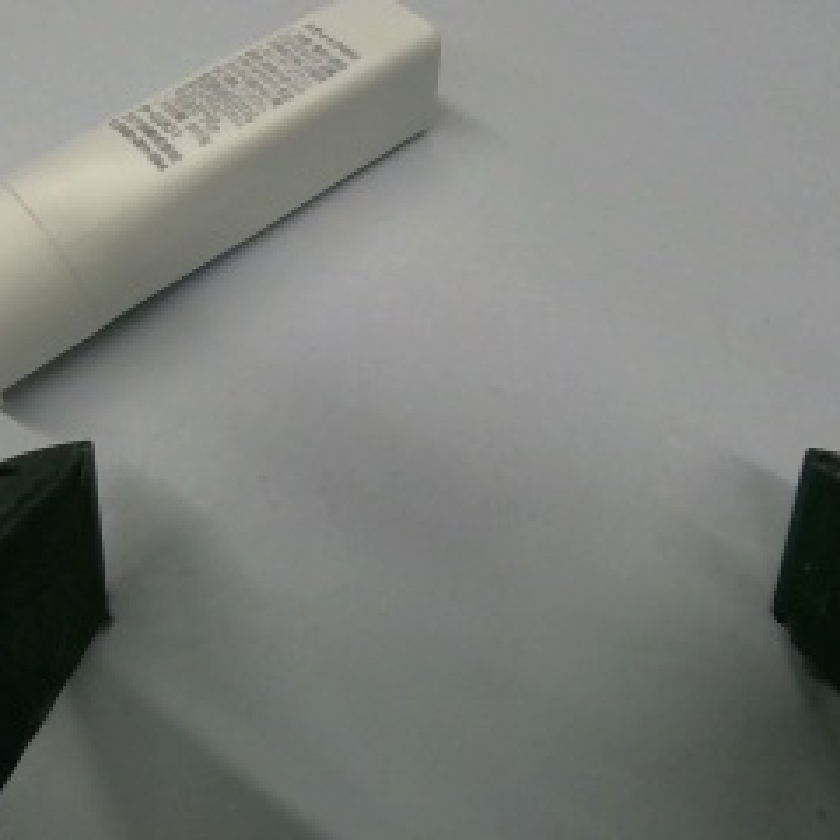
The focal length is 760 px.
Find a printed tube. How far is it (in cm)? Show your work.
Position in the image: (166, 180)
Edges: (132, 109), (222, 251)
Size in the image = √((222 − 132)² + (251 − 109)²) = 168 px
Actual size ≈ 2.3 cm
Distance = focal length × actual size / size in the image = 760 × 2.3 / 168 = 10.4 cm
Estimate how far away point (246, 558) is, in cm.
10.1
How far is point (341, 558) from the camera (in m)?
0.101
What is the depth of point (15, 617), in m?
0.067
